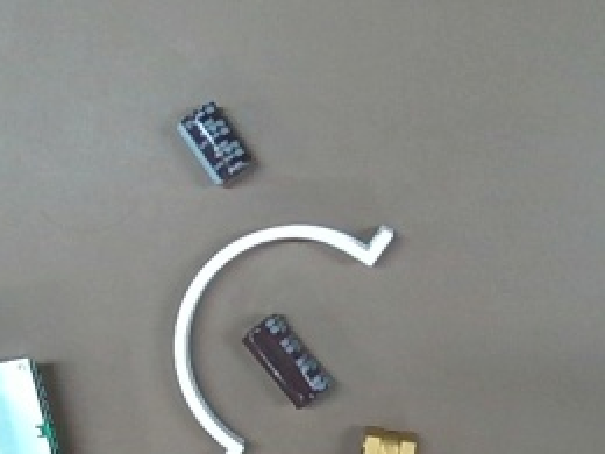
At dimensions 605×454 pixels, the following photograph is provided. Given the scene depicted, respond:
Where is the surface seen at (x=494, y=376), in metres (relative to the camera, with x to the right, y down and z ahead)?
(0.131, 0.103, 0.615)

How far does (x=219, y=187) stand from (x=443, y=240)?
0.506 feet

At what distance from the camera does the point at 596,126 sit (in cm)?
61.6

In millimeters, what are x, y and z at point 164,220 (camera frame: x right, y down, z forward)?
(-94, -4, 616)

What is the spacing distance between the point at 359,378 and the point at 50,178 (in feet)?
0.822

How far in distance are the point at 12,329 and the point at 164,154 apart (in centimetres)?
16.0

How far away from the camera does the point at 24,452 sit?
0.582 meters

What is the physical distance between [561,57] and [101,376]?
37.4cm

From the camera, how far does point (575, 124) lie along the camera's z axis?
616mm

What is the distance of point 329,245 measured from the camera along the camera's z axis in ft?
2.023

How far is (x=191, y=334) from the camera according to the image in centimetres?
61.5

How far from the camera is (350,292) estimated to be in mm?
615

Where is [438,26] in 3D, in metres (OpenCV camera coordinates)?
(0.088, -0.128, 0.616)

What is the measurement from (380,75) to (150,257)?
19.5cm

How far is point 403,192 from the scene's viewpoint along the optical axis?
2.020 feet

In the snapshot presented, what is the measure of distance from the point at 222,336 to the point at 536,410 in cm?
22.2

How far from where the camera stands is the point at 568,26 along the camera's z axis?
2.021 feet

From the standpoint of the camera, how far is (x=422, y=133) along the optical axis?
61.6 cm
